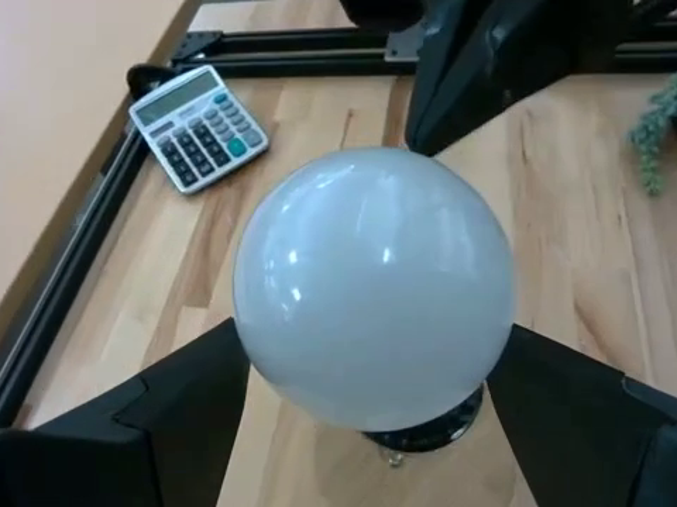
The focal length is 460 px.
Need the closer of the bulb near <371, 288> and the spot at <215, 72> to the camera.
The bulb near <371, 288> is closest.

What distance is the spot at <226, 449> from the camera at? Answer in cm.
That's 8.7 centimetres.

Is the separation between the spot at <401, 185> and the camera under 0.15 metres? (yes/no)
yes

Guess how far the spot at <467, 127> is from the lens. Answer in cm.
Looks like 16.1 centimetres.

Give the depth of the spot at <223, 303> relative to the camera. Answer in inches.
Its depth is about 17.2 inches.

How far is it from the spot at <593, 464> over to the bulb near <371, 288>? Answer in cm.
Just about 4.3 centimetres.

